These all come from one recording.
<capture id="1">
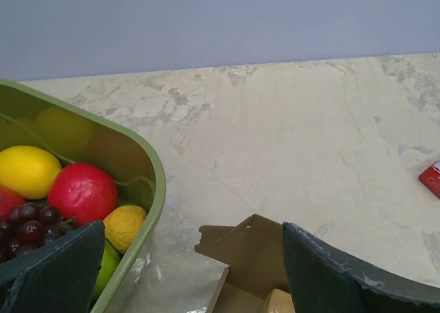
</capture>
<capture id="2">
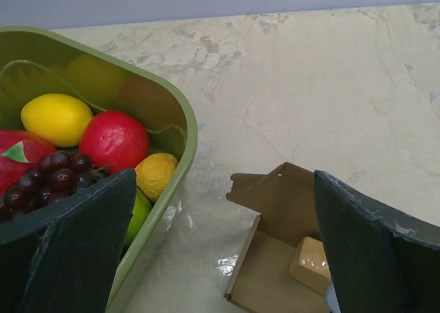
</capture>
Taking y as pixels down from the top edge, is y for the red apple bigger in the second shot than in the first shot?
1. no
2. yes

1. no

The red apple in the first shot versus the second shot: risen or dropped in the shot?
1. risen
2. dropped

2. dropped

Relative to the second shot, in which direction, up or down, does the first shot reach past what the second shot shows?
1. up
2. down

1. up

